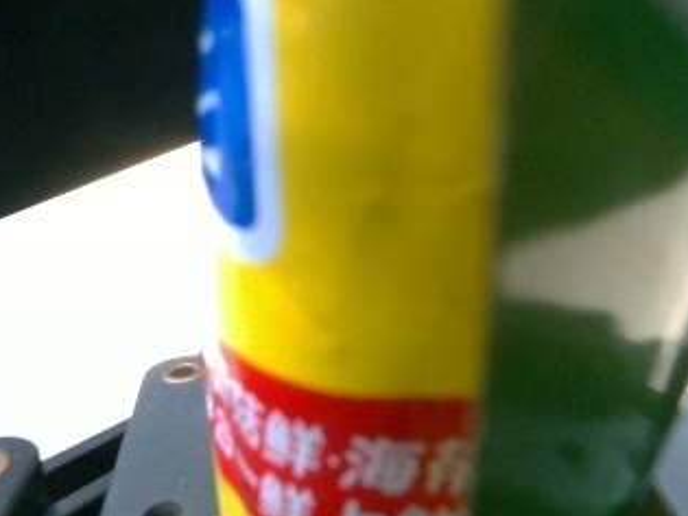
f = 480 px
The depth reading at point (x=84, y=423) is 21.0 cm.
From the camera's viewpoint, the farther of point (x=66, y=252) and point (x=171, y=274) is point (x=66, y=252).
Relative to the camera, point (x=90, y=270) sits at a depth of 33.7 cm.
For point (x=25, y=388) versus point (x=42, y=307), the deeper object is point (x=42, y=307).
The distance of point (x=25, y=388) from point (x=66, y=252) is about 15.9 cm.
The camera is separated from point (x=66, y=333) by 27.3 cm.
